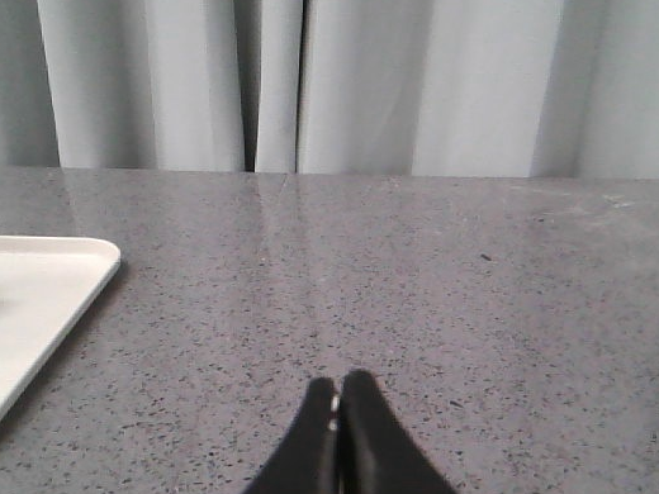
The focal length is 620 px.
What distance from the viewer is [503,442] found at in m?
0.279

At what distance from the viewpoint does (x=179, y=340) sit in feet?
1.156

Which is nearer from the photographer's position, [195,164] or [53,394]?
[53,394]

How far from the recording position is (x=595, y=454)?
10.76 inches

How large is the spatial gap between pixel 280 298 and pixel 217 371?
0.084 m

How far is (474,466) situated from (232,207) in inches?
13.39

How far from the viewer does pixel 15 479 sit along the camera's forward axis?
258mm

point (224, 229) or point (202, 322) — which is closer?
point (202, 322)

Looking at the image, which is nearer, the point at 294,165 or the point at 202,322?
the point at 202,322

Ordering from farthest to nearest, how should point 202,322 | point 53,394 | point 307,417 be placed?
point 202,322
point 53,394
point 307,417

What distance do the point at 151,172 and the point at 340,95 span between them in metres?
0.204

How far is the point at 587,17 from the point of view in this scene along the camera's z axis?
0.585 meters

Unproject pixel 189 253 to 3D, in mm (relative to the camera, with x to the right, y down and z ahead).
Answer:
(-102, 5, 458)

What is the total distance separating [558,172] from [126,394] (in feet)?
1.661

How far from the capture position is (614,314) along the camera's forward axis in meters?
0.383

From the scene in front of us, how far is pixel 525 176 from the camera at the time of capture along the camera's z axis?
63.0 centimetres

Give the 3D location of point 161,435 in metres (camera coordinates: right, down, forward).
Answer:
(-0.075, 0.084, 0.282)

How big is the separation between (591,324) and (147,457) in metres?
0.259

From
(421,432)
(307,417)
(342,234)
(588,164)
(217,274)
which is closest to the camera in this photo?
(307,417)

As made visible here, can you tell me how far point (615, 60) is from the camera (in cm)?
61.9

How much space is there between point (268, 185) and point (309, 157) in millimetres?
58

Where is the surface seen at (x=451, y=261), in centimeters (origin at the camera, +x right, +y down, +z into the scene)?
(8.8, 1.1, 44.9)

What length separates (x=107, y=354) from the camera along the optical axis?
0.340m
